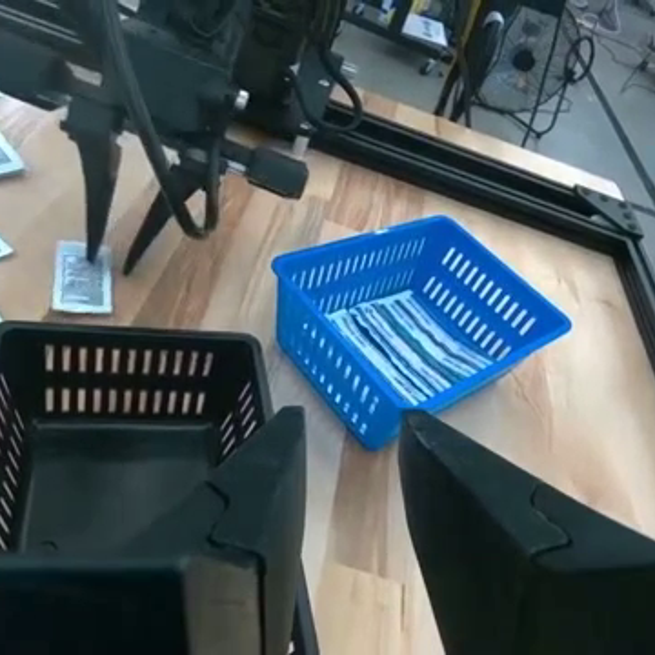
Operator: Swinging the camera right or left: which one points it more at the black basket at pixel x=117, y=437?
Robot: Left
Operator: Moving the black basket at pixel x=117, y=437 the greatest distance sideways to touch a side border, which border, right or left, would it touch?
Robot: Right
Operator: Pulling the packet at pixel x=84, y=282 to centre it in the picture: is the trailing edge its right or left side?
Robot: Left
